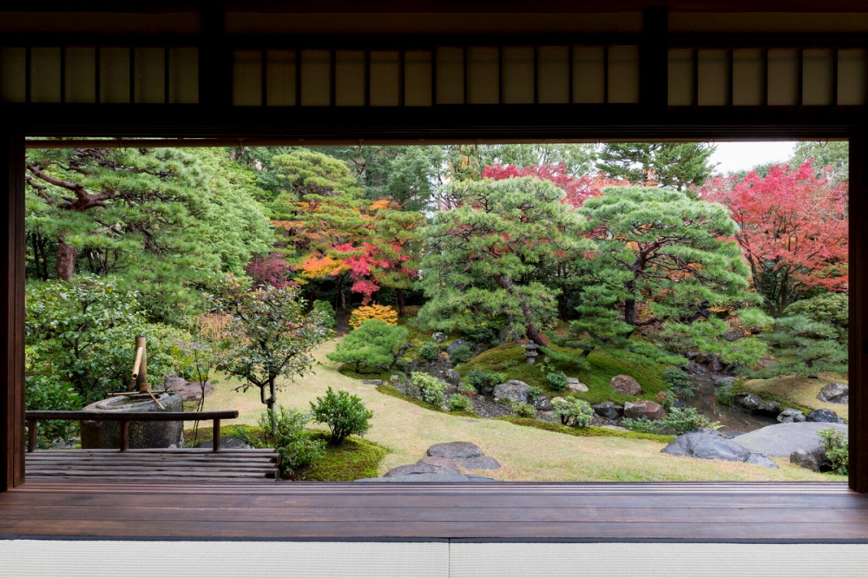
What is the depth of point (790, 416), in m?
6.082
